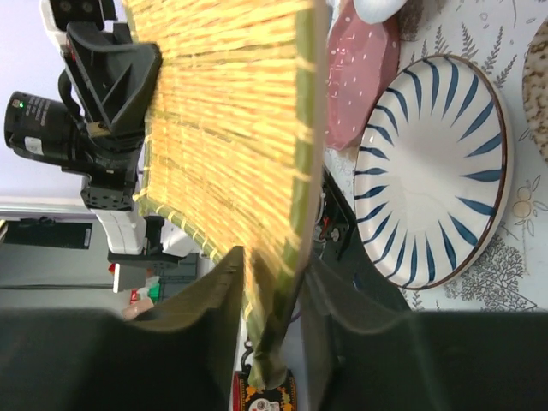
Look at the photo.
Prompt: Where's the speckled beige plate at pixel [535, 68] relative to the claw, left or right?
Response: right

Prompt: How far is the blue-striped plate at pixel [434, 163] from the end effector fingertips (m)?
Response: 0.202 metres

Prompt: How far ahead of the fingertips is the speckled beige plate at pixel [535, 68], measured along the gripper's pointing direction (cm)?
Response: 10.4 centimetres

